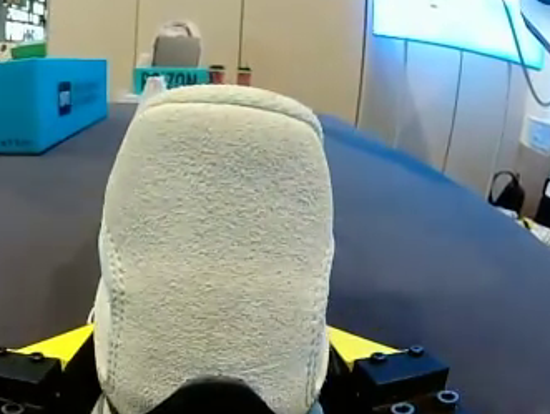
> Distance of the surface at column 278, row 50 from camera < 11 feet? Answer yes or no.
Yes.
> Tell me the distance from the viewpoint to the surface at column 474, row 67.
7.0 feet.
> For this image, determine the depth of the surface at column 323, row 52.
6.9 feet.
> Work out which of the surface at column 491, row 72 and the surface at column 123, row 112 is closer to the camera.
The surface at column 123, row 112.
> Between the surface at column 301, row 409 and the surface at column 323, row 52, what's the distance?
7.5 feet.
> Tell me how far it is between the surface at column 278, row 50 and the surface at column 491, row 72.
5.3 feet.
